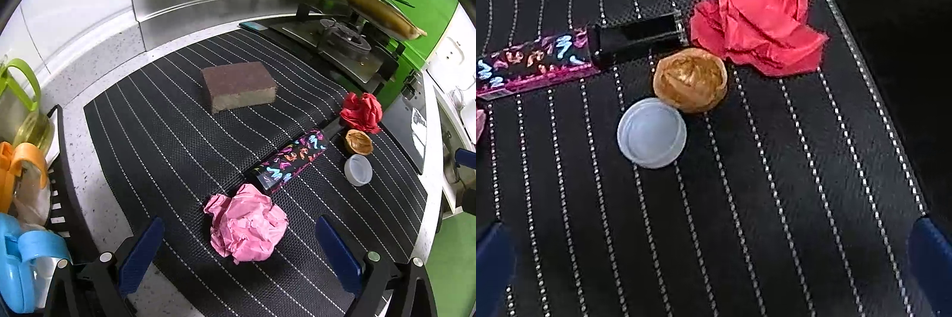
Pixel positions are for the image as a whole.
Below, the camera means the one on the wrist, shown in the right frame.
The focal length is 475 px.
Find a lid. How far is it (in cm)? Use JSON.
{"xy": [653, 133], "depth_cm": 21.9}
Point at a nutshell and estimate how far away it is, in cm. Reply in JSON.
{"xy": [691, 81], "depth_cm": 22.4}
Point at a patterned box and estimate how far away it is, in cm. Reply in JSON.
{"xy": [536, 69], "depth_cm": 23.4}
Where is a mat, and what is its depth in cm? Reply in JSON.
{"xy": [632, 283], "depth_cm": 20.1}
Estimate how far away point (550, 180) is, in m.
0.23
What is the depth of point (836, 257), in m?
0.19
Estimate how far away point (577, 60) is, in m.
0.23
